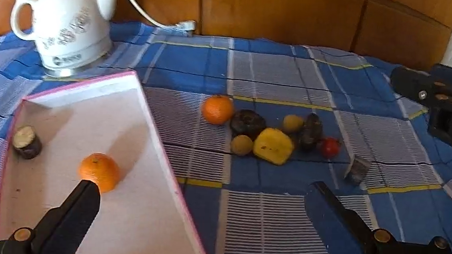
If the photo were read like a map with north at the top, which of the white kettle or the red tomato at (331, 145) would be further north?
The white kettle
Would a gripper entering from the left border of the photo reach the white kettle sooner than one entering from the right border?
Yes
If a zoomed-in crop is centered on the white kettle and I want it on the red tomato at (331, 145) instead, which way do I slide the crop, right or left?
Right
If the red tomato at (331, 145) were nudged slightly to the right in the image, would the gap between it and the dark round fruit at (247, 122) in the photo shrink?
No
